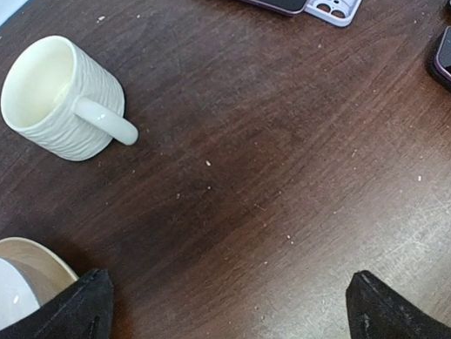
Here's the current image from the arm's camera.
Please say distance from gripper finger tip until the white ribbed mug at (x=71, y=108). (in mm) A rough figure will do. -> 185 millimetres away.
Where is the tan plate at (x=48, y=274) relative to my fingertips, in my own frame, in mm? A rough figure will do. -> 169 millimetres left, 118 millimetres down and 83 millimetres forward from the fingertips.
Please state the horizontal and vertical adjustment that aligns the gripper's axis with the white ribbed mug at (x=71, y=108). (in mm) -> The alignment correction needed for the white ribbed mug at (x=71, y=108) in gripper coordinates is 124 millimetres left and 24 millimetres up.
